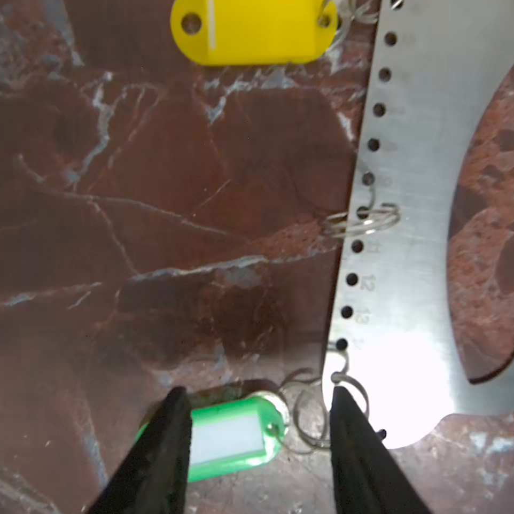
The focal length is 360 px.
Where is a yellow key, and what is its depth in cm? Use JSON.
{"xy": [248, 21], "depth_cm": 10.6}
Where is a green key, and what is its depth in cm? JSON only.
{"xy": [230, 434], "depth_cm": 11.5}
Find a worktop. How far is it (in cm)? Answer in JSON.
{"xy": [25, 217], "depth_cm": 11.1}
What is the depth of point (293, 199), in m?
0.114
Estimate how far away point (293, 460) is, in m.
0.120
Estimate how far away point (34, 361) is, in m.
0.114
